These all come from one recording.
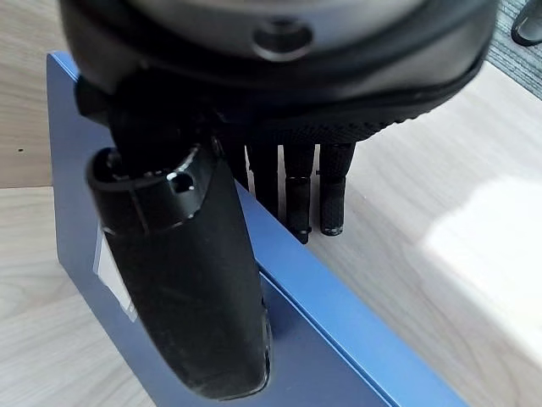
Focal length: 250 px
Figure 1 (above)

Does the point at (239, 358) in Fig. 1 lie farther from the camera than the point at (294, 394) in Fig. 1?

No

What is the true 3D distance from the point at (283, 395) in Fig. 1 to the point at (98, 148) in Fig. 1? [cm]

About 14 cm

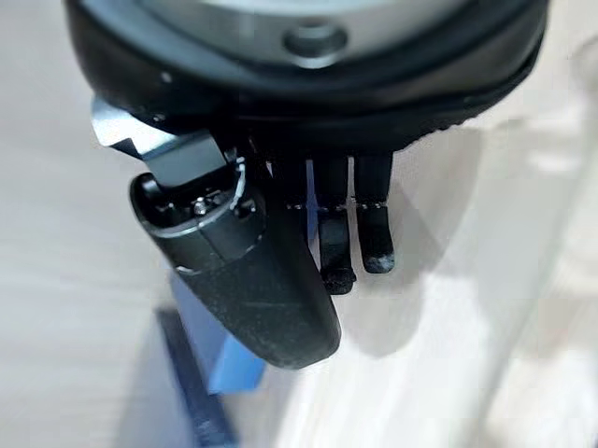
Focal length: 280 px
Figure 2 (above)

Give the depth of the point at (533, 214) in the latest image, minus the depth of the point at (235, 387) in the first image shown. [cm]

7 cm

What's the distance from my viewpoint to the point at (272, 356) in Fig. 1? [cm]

About 9 cm

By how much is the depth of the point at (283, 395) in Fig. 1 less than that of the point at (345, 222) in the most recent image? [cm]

4 cm

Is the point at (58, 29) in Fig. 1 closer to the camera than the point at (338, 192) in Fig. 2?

No

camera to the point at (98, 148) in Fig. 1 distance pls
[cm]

About 12 cm

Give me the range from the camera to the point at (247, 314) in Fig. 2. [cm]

About 7 cm

